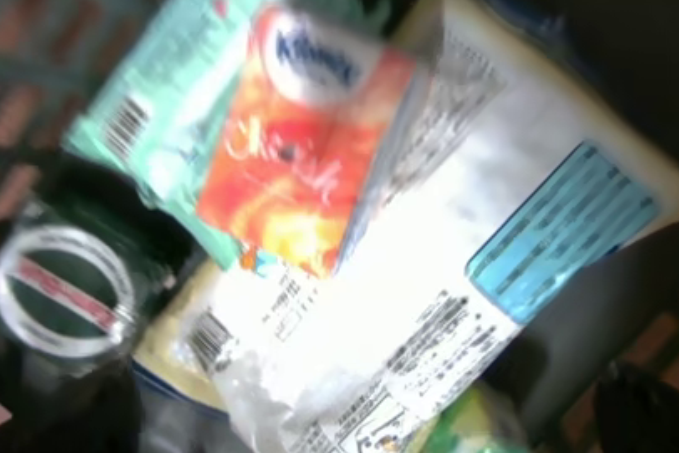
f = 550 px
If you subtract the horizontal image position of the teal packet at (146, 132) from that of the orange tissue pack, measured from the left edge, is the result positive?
Yes
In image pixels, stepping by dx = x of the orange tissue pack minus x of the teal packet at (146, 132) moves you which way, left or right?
Right
